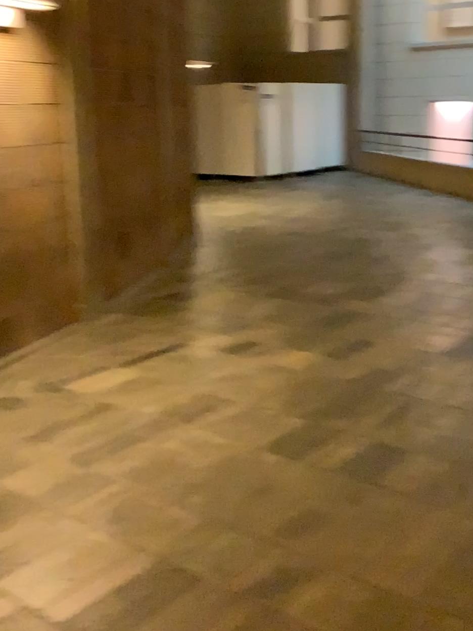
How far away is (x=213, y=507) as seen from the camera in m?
3.20

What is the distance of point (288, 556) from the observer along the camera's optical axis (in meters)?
2.85

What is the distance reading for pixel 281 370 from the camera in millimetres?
4711

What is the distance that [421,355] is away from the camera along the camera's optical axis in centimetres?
488

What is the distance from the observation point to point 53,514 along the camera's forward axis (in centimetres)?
319

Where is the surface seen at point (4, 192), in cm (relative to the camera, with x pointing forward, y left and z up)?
(474, 136, 72)

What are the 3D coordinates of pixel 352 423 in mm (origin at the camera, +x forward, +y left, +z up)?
(3953, -566, -523)

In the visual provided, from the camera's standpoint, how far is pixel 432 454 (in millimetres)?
3606

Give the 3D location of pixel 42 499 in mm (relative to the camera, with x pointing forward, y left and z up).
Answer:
(3306, 774, -733)

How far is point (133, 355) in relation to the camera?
16.4 ft

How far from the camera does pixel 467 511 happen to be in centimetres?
312

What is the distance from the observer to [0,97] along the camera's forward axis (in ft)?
15.2
